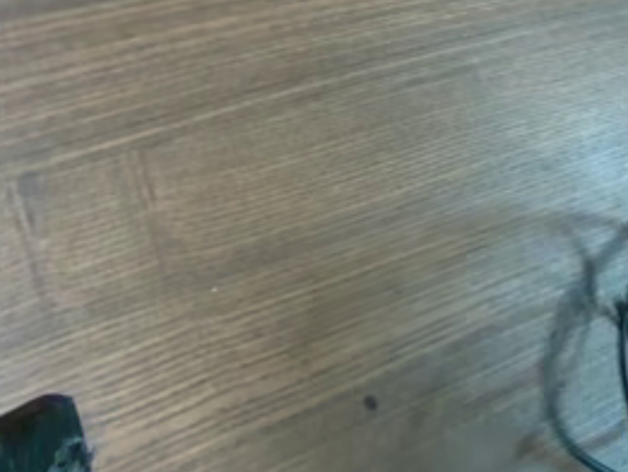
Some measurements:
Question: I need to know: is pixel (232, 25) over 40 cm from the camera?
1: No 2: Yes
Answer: 1: No

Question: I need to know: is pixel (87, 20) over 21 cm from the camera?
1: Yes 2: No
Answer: 1: Yes

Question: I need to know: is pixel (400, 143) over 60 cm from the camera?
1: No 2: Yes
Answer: 1: No

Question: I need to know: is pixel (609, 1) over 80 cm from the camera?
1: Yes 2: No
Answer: 2: No

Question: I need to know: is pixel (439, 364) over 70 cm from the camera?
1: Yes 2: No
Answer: 2: No

